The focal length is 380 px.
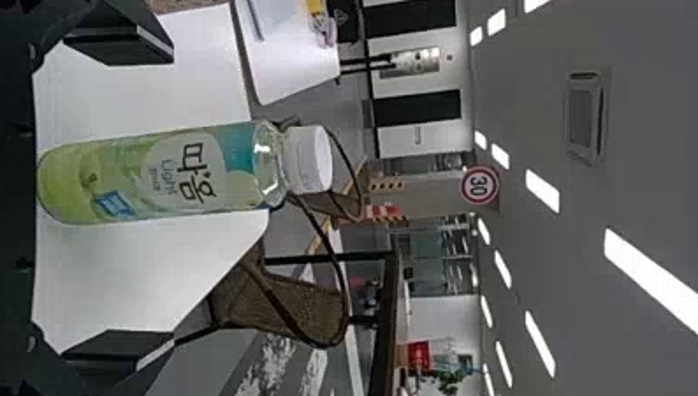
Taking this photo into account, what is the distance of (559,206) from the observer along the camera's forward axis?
14.697 ft

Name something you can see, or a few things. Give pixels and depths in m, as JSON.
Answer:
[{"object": "bottle", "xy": [157, 175], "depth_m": 0.219}]

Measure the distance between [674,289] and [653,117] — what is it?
1.227 meters

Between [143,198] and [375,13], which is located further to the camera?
[375,13]

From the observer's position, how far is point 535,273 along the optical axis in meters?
5.668

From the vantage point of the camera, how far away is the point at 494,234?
8011 millimetres

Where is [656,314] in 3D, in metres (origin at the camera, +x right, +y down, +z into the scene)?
(2.376, 0.897, 2.888)

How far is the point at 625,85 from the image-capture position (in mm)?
2941

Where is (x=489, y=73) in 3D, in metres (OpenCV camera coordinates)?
(2.742, -2.438, 7.355)

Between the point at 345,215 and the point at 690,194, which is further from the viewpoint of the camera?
the point at 690,194

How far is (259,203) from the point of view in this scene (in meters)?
0.225

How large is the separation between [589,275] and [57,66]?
15.188ft

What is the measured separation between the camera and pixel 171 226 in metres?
0.380

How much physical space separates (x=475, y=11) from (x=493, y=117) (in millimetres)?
2492

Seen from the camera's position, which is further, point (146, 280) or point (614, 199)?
point (614, 199)

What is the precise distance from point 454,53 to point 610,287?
6.824 metres

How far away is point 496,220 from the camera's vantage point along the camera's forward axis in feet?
25.518

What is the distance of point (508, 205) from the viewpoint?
6790 millimetres
